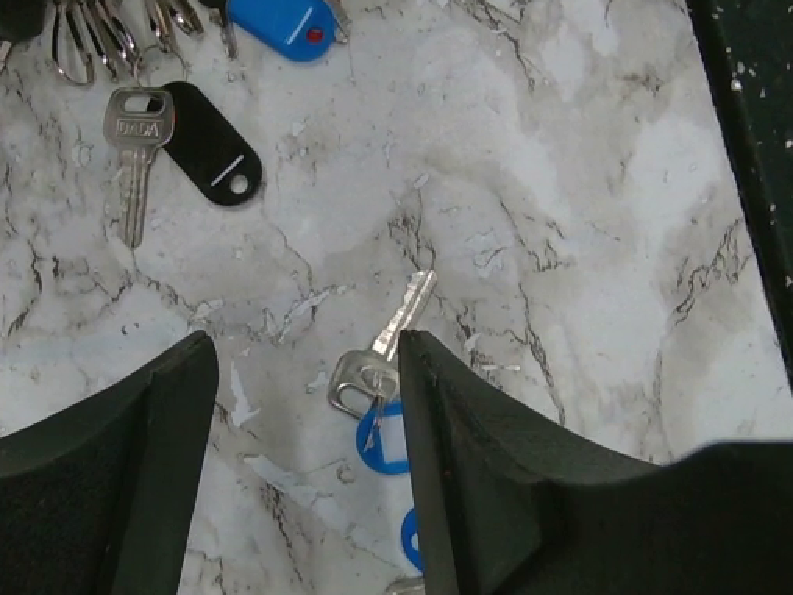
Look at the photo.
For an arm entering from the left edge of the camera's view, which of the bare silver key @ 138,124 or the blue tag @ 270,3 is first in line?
the bare silver key
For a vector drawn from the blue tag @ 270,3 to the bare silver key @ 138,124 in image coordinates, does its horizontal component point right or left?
left
